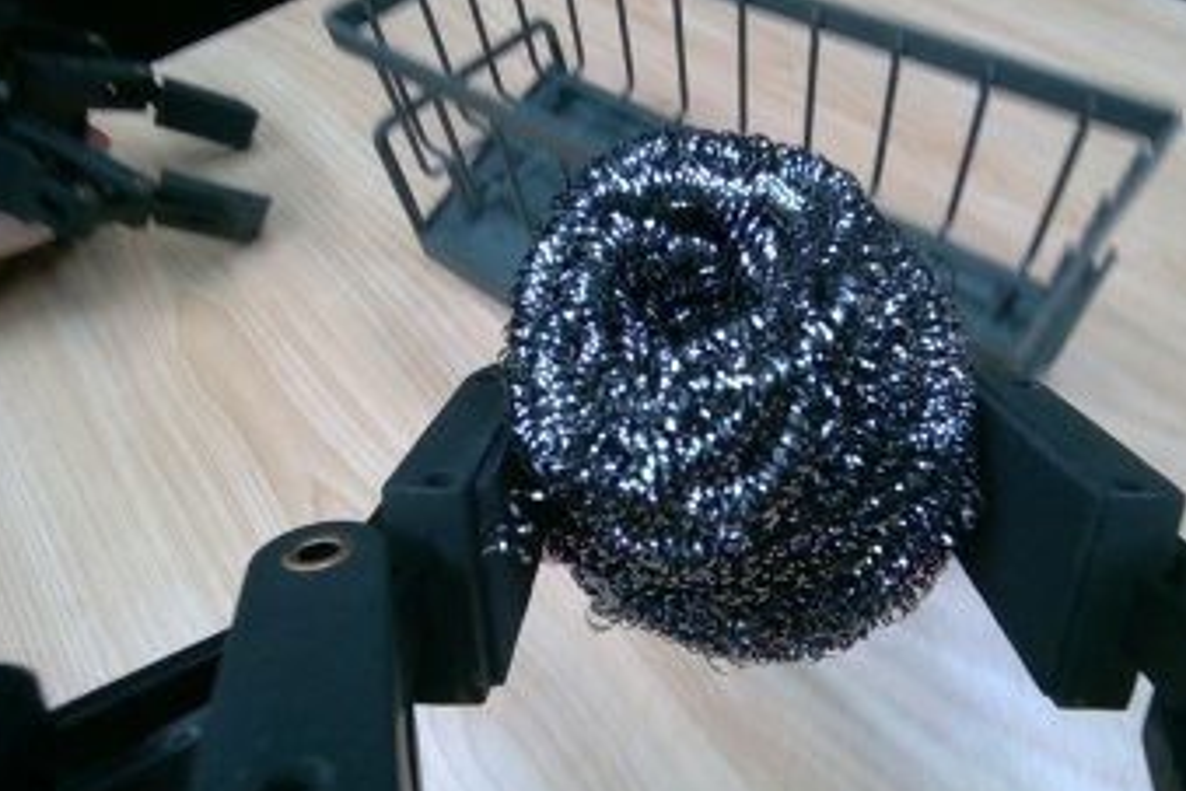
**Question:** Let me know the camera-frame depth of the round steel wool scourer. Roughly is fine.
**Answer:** 7 cm

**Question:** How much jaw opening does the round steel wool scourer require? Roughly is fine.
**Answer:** 5 cm

